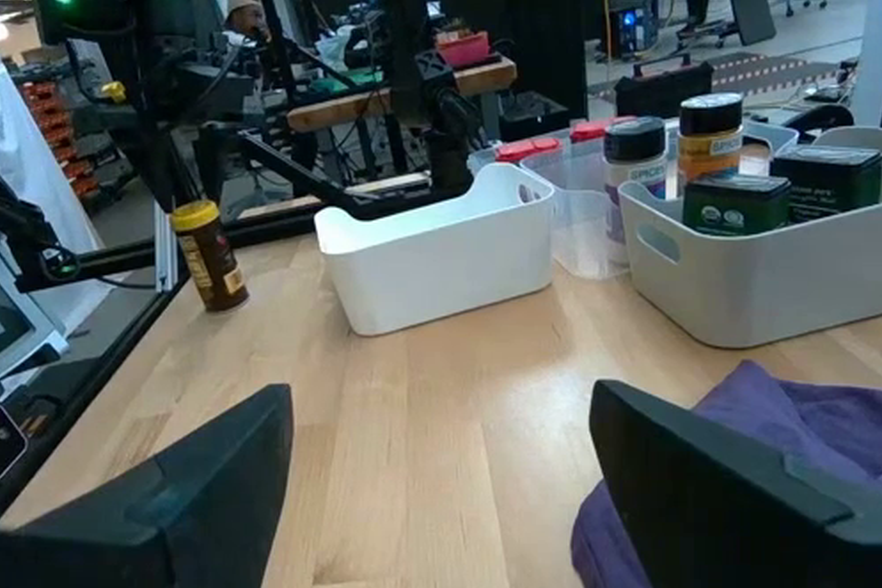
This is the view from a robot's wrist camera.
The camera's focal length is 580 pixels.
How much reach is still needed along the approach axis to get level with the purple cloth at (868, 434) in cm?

14.6

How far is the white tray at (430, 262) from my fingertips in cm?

35.9

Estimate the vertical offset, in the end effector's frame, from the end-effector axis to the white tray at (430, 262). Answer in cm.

6.7 down

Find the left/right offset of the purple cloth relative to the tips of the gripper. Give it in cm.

23.1 right

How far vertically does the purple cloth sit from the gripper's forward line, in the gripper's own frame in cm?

9.8 down

